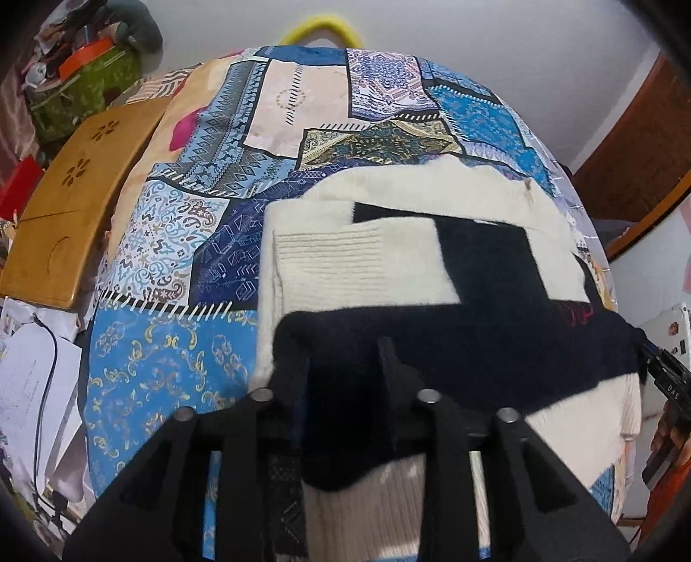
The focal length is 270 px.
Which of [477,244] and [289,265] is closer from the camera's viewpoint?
[289,265]

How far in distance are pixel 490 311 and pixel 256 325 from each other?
160mm

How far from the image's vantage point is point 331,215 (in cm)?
19.2

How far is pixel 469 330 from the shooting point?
0.491 feet

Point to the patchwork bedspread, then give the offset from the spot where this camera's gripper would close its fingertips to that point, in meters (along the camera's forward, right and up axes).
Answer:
(182, 242), offset (0.089, -0.158, 0.069)

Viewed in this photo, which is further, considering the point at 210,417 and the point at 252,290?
the point at 252,290

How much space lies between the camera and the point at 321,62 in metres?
0.45

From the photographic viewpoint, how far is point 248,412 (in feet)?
0.23

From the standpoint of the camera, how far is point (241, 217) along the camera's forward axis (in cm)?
22.8

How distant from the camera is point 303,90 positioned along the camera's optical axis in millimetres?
403

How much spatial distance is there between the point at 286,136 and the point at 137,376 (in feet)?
1.26

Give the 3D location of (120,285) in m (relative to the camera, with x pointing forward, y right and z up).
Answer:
(0.178, -0.206, -0.006)

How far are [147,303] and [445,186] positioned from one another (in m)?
0.29

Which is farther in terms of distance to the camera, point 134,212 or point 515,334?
point 134,212

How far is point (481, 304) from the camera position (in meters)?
0.16

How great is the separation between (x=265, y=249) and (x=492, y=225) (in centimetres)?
18.1

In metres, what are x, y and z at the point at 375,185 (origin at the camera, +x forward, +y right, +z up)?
(0.215, 0.025, 0.079)

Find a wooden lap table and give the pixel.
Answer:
[65, 208]

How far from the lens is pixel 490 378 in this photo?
135 millimetres
